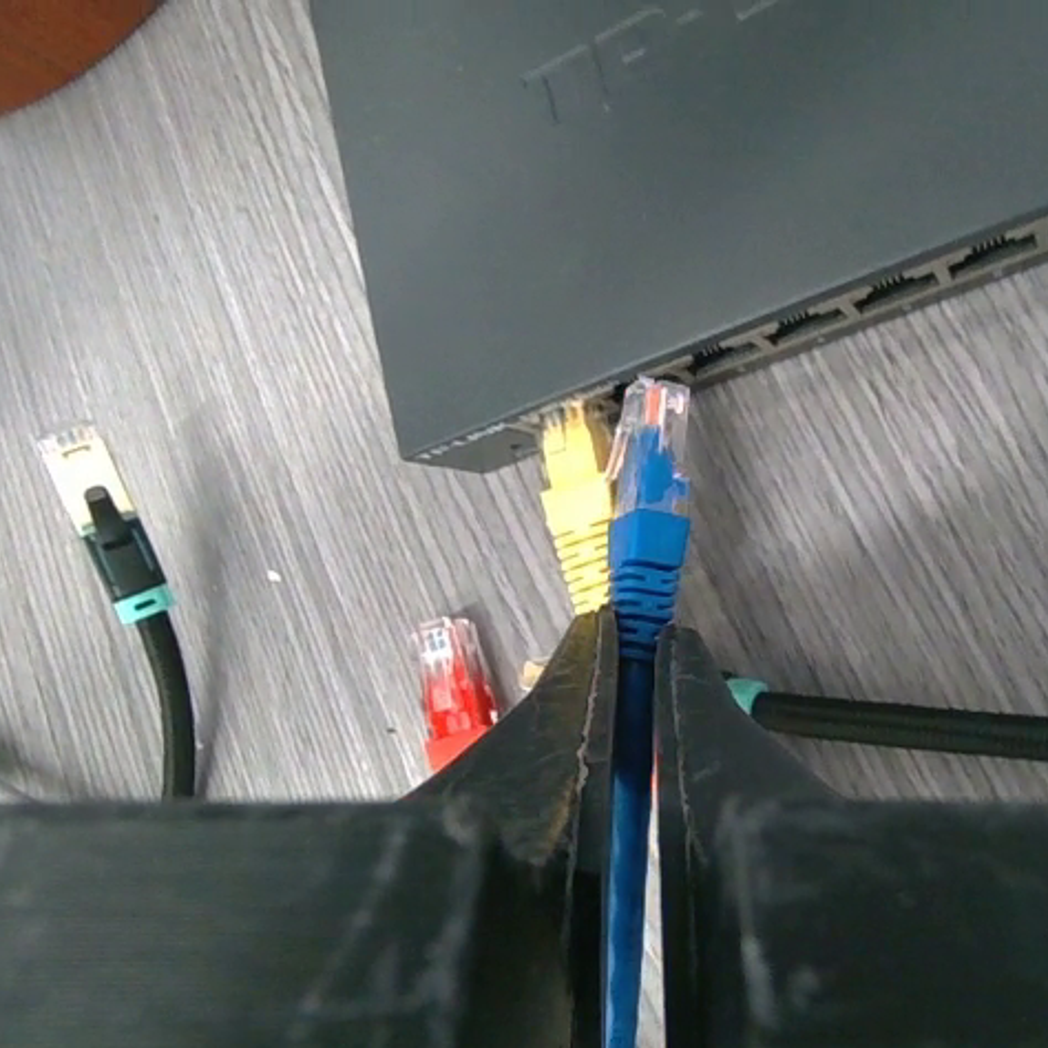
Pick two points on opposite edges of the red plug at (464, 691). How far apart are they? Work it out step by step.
Real size ~ 1.3 cm
Edges: (422, 696), (493, 688)
Size in the image = sqrt((493 - 422)**2 + (696 - 688)**2) = 71 px
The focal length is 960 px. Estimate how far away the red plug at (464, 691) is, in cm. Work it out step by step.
Distance from the camera = focal length * real size / size in the image = 960 * 1.3 / 71 = 17.6 cm
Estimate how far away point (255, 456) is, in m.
0.216
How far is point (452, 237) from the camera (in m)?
0.164
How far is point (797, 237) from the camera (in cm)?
13.8
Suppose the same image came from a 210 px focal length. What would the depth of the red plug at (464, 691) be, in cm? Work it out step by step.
Distance from the camera = focal length * real size / size in the image = 210 * 1.3 / 71 = 3.8 cm
